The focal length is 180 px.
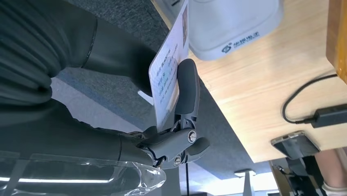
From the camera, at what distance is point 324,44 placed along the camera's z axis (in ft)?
0.752

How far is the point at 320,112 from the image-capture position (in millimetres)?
333

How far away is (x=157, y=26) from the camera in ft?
3.234

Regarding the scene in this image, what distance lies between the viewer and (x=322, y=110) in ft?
1.093

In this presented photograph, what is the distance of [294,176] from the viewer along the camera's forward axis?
148.2cm

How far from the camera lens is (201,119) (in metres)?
1.746

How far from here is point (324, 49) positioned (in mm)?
236

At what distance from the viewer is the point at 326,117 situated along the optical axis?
0.334 meters

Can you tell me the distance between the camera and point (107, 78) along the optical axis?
1.326 m
